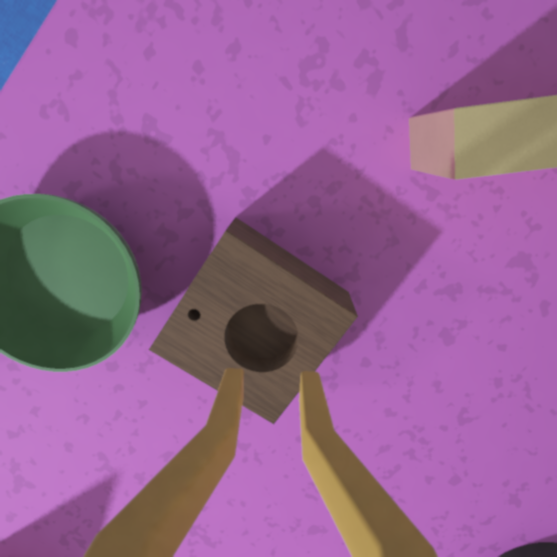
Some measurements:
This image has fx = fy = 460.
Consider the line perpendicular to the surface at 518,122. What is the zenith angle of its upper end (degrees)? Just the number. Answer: 0
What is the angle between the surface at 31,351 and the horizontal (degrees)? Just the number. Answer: 70
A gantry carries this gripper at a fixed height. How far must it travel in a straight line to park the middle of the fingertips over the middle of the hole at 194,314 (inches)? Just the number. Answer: 1.7
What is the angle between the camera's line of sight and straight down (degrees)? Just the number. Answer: 17
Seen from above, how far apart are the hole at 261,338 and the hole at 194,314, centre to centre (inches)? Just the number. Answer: 1.4
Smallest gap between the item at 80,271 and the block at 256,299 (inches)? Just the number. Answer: 0.5
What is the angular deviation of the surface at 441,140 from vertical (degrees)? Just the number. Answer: 0
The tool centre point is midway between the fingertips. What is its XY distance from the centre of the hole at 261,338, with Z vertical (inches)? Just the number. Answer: 0.9
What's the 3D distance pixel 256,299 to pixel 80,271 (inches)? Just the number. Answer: 4.1
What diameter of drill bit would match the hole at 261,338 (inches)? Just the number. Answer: 1.5
